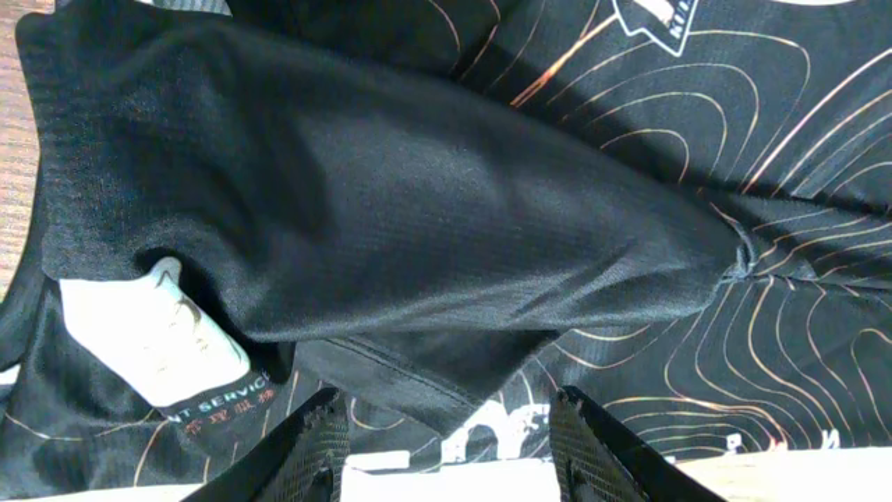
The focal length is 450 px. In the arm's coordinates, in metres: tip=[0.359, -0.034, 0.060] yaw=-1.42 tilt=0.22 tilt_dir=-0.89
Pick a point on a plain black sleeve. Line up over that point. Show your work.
Plain black sleeve: pixel (390, 209)
Spot straight below the gripper: (422, 325)
Offset right in the image ≈ -0.008 m
Offset up in the image ≈ 0.034 m
Image right, in the arm's axes = (cos(yaw), sin(yaw)) = (cos(-1.42), sin(-1.42)) = (0.150, -0.989)
Image up, in the arm's axes = (-sin(yaw), cos(yaw)) = (0.989, 0.150)
Move = offset right × image right + offset up × image up = -0.008 × (0.150, -0.989) + 0.034 × (0.989, 0.150) = (0.032, 0.013) m
Target = tip + move = (0.359, -0.034) + (0.032, 0.013) = (0.391, -0.021) m
Distance to move = √(0.032² + 0.013²) = 0.035 m
Lined up before moving (within 0.02 m)? 0.035 ≥ 0.02, so no
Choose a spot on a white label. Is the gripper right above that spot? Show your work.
White label: pixel (147, 335)
Spot straight below the gripper: (422, 325)
Offset right in the image ≈ -0.065 m
Offset up in the image ≈ 0.011 m (measured in the arm's xy plane; from this camera angle, the point appears below the landing spot)
Image right, in the arm's axes = (cos(yaw), sin(yaw)) = (cos(-1.42), sin(-1.42)) = (0.150, -0.989)
Image up, in the arm's axes = (-sin(yaw), cos(yaw)) = (0.989, 0.150)
Move = offset right × image right + offset up × image up = -0.065 × (0.150, -0.989) + 0.011 × (0.989, 0.150) = (0.001, 0.066) m
Target = tip + move = (0.359, -0.034) + (0.001, 0.066) = (0.360, 0.032) m
Distance to move = √(0.001² + 0.066²) = 0.066 m
Lined up (within 0.02 m)? 0.066 ≥ 0.02, so no
